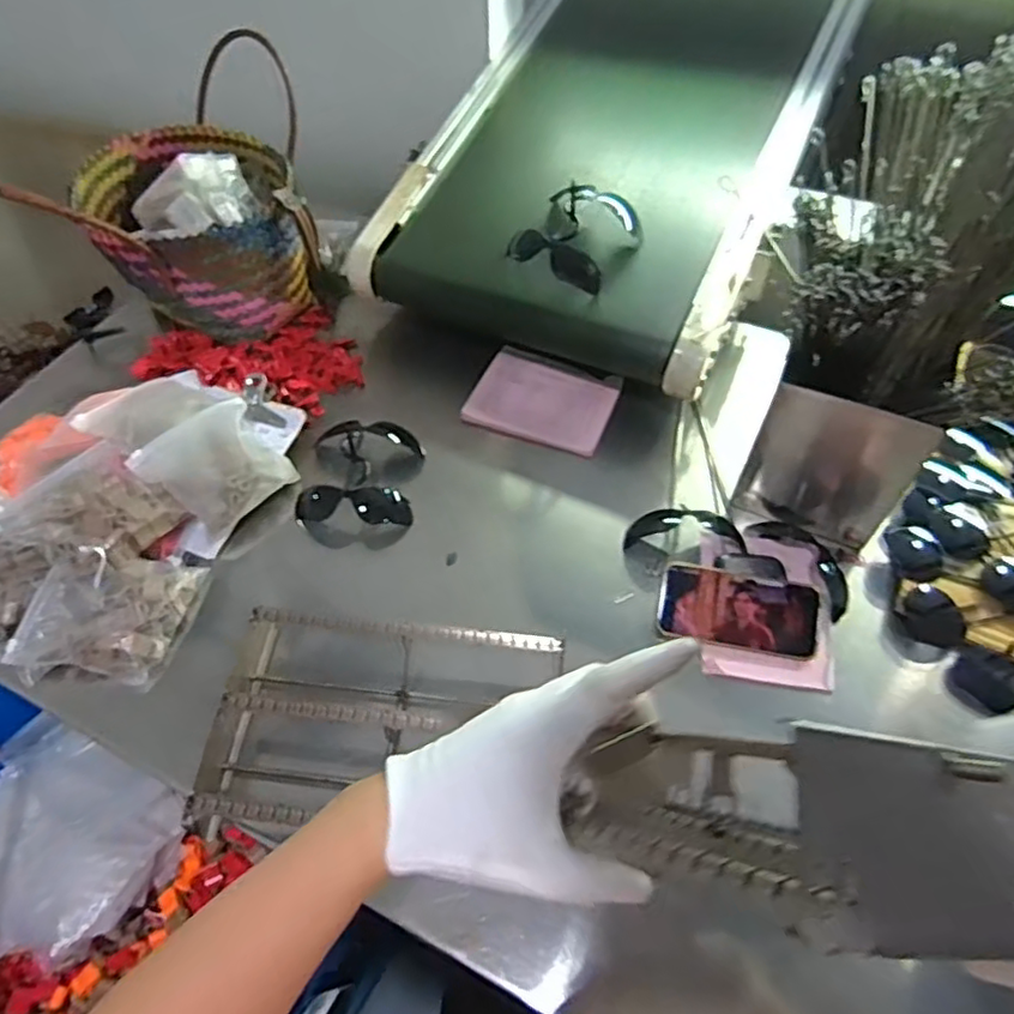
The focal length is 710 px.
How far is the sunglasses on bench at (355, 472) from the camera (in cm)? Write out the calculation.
Edge pixels: (295, 508), (411, 508)
Physical size parallel to the image plane: about 13.8 cm
Size in pixels = 411 - 295 = 116 px
Distance from the camera = focal length * physical size / size in pixels = 710 * 13.8 / 116 = 84.5 cm
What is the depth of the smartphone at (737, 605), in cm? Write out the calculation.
Edge pixels: (660, 597), (817, 625)
Physical size parallel to the image plane: about 16.2 cm
Size in pixels = sqrt((817 - 660)^2 + (625 - 597)^2) = 159 px
Distance from the camera = focal length * physical size / size in pixels = 710 * 16.2 / 159 = 72.3 cm
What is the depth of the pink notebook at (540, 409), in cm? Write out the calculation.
Edge pixels: (476, 382), (609, 421)
Physical size parallel to the image plane: about 17.8 cm
Size in pixels = sqrt((609 - 476)^2 + (421 - 382)^2) = 139 px
Distance from the camera = focal length * physical size / size in pixels = 710 * 17.8 / 139 = 90.9 cm
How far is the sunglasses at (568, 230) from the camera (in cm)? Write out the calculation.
Edge pixels: (624, 198), (555, 276)
Physical size parallel to the image plane: about 13.1 cm
Size in pixels = sqrt((624 - 555)^2 + (276 - 198)^2) = 104 px
Distance from the camera = focal length * physical size / size in pixels = 710 * 13.1 / 104 = 89.4 cm
